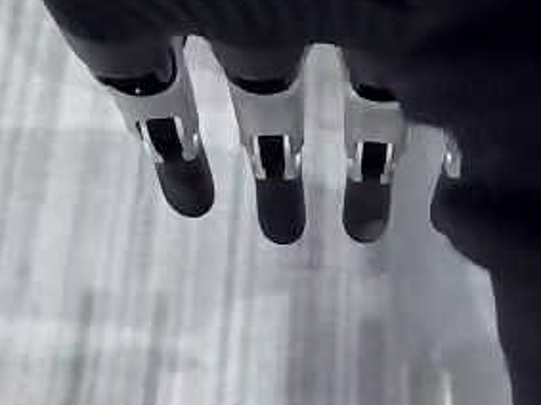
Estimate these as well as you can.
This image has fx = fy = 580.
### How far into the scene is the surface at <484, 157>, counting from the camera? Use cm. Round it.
Maybe 6 cm.

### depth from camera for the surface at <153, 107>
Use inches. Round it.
6 in.

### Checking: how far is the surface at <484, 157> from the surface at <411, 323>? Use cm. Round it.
My estimate is 55 cm.

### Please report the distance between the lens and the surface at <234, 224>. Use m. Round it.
The surface at <234, 224> sits about 0.63 m away.

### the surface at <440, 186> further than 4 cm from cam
Yes.

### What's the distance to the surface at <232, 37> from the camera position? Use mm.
Somewhere near 89 mm.

